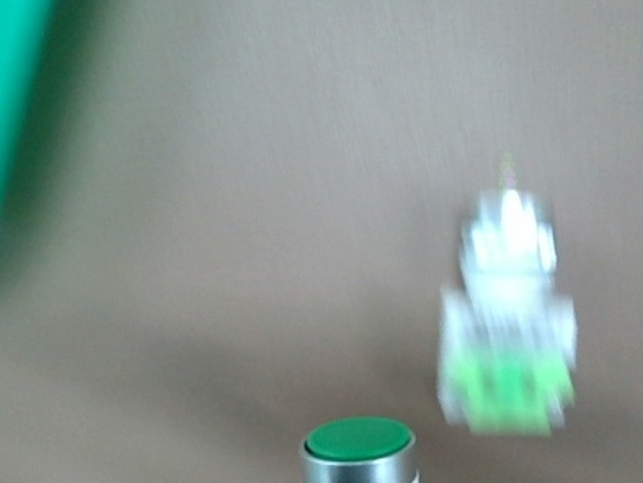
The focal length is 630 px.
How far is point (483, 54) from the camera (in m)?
0.197
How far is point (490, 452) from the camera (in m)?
0.214
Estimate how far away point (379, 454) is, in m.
0.141
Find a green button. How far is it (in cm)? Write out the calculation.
Location: (350, 438)
Endpoints: (307, 439), (410, 439)
Span in the image = 410 - 307 = 103 px
Real span ~ 2.4 cm
Distance = focal length * real span / span in the image = 630 * 2.4 / 103 = 14.7 cm
